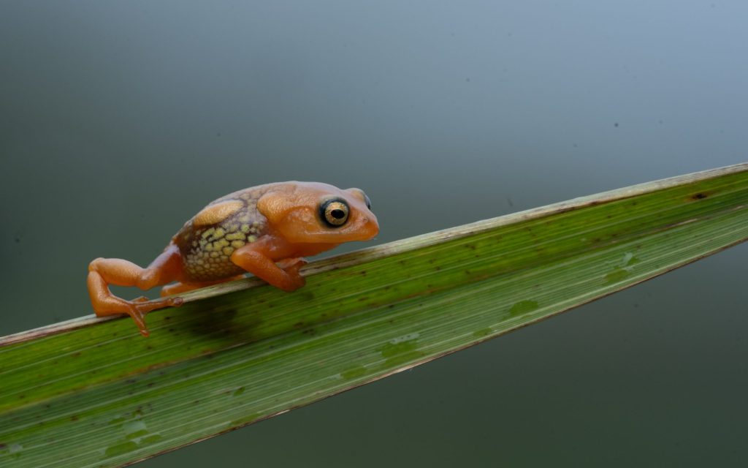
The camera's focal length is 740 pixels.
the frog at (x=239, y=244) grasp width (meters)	0.008
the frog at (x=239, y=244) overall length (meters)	0.024
